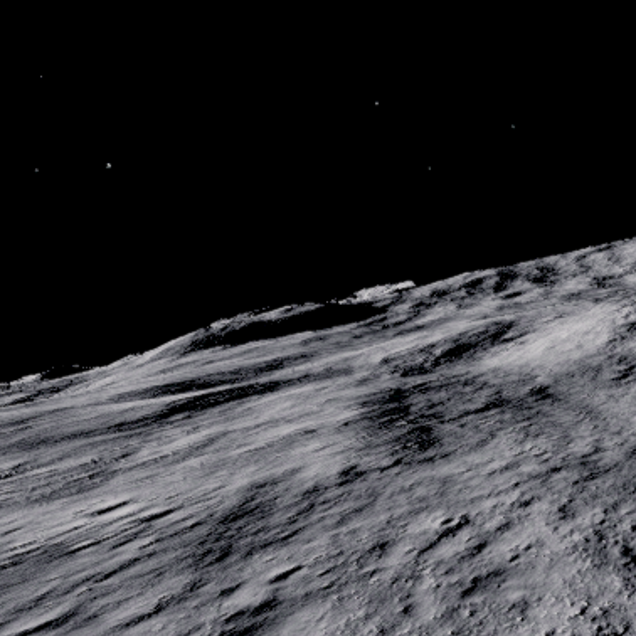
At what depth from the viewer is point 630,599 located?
7.41 m

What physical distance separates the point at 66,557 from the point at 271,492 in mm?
5815

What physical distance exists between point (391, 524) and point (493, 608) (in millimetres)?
4655

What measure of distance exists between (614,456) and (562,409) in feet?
23.7

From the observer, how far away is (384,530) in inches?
485

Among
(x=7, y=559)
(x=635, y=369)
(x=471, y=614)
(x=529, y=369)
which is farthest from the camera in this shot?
(x=529, y=369)

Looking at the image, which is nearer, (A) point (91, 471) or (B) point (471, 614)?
(B) point (471, 614)

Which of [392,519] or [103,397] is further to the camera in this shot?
[103,397]

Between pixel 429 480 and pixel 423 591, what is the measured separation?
6.34m

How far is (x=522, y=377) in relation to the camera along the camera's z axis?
29.1 metres

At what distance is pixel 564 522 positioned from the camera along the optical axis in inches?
415

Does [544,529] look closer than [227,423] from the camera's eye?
Yes

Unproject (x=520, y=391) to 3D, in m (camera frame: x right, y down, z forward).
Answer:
(10.27, 3.82, 25.69)

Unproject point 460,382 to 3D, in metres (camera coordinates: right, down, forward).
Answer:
(8.71, 4.10, 31.45)

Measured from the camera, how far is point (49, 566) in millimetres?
15202

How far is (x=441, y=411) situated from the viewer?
2444cm

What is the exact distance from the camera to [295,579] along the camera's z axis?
10.8m

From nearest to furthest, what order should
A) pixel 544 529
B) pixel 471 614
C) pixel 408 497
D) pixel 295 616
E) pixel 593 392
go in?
pixel 471 614
pixel 295 616
pixel 544 529
pixel 408 497
pixel 593 392

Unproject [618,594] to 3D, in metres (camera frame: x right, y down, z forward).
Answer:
(4.75, 4.42, 7.61)

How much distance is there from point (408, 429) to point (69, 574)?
42.2ft

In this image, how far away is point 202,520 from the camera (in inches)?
635

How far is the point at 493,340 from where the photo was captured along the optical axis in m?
46.8

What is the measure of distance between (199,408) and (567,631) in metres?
38.5
